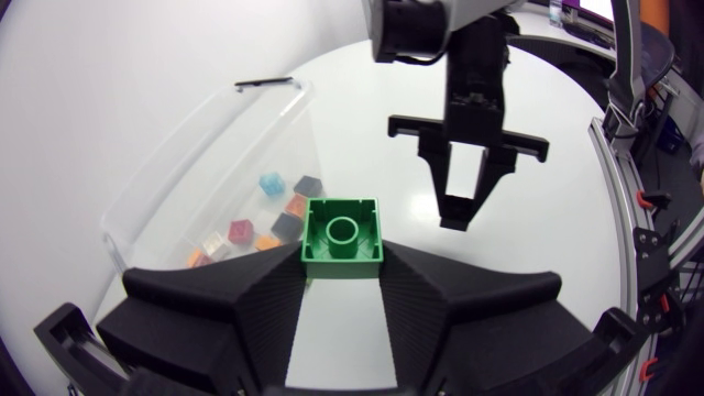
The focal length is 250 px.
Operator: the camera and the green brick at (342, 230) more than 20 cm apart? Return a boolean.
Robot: false
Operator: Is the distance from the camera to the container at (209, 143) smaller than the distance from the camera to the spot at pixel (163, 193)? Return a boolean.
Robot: false
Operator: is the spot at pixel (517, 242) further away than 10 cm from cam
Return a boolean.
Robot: true
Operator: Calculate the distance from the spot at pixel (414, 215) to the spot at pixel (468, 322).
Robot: 29.9 cm
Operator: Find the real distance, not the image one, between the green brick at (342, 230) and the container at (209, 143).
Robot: 31.3 cm
